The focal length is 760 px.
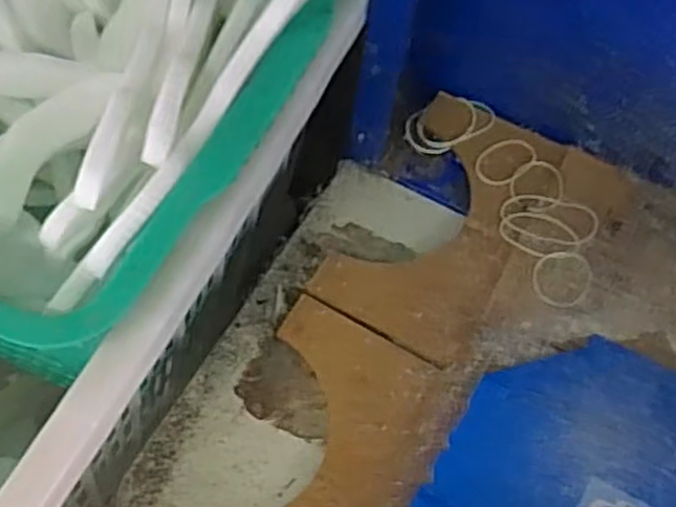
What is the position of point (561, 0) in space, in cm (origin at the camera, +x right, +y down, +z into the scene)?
(16.3, -18.2, 60.5)

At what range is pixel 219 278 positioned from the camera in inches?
24.75

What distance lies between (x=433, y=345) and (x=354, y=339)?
0.06 meters

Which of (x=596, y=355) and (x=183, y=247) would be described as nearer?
(x=183, y=247)

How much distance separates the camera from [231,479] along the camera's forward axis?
517 millimetres

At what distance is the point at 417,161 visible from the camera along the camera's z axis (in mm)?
679

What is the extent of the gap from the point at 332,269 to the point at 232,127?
7.20 inches

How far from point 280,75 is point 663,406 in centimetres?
36.5

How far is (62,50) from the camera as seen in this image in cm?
54.8

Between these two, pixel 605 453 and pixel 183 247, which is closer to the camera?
pixel 183 247

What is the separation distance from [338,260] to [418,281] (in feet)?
0.22

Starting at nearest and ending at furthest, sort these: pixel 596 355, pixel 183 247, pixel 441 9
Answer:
pixel 183 247, pixel 596 355, pixel 441 9

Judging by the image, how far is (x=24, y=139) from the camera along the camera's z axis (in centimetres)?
50.3

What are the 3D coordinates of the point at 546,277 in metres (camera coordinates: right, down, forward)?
(0.165, 0.021, 0.618)

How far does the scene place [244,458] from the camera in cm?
52.7

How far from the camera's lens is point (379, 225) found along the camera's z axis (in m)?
0.64

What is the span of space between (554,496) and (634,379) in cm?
11.8

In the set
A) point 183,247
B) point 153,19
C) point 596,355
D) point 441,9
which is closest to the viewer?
point 183,247

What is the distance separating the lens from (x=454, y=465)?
1.728 feet

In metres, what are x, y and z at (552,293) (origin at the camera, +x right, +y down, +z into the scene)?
(0.168, 0.034, 0.608)

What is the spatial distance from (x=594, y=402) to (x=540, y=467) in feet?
0.22

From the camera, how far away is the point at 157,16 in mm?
504
